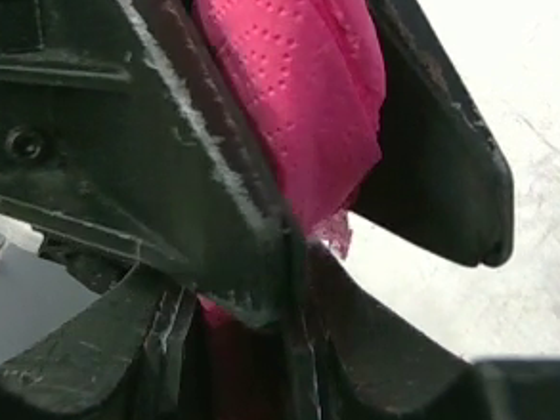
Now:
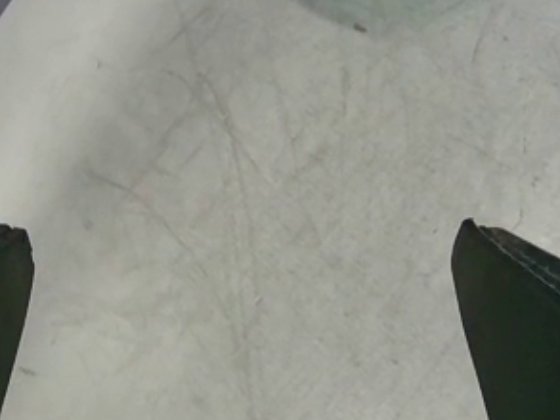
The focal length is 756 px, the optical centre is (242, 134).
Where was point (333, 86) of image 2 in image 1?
out of view
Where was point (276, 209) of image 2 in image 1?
out of view
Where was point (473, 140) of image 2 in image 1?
out of view
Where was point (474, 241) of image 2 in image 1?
on the gripper
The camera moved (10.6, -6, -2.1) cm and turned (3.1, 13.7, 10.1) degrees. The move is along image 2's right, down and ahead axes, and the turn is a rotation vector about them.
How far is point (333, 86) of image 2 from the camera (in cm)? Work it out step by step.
Match in image 1: out of view, so can't triangulate
Estimated depth ≈ 44.6 cm
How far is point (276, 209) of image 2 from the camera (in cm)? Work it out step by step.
Match in image 1: out of view, so can't triangulate
Estimated depth ≈ 43.5 cm
